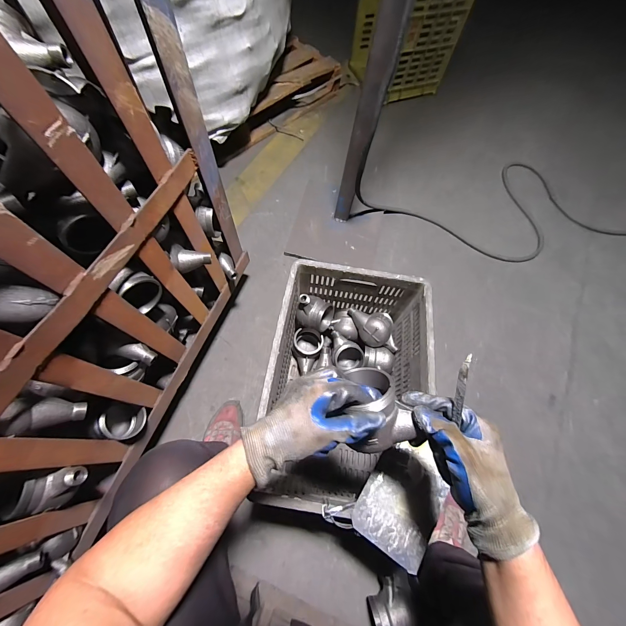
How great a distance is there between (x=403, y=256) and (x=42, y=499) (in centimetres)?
103.8

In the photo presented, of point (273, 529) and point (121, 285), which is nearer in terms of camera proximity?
point (121, 285)

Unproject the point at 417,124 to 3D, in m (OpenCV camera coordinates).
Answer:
(0.503, -0.906, 1.382)

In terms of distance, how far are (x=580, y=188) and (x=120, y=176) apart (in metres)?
1.57

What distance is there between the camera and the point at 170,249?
0.54m

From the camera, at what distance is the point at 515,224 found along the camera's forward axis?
109.9 cm

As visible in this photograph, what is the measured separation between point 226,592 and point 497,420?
2.451 ft

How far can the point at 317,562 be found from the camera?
638 mm

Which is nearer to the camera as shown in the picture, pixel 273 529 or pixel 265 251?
pixel 273 529

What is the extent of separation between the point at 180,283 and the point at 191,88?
0.32 meters

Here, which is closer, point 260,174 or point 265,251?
point 265,251

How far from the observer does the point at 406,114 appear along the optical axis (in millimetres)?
1389

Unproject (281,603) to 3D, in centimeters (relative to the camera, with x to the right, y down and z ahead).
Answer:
(-6.3, 59.2, 58.6)

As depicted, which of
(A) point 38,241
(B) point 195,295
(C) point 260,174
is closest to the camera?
(A) point 38,241

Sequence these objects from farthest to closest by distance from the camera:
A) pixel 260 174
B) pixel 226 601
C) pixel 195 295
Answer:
1. pixel 260 174
2. pixel 195 295
3. pixel 226 601

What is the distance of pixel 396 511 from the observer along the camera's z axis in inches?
18.05

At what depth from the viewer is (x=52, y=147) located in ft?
0.94

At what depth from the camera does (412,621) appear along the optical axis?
55.7cm

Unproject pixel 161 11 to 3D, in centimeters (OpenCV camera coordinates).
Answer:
(-17.7, -35.2, 33.6)

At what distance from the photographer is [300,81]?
3.897 ft

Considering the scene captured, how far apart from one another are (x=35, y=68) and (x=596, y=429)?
1363mm

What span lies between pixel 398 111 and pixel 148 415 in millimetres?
1607

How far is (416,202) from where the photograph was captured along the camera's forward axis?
3.661 feet
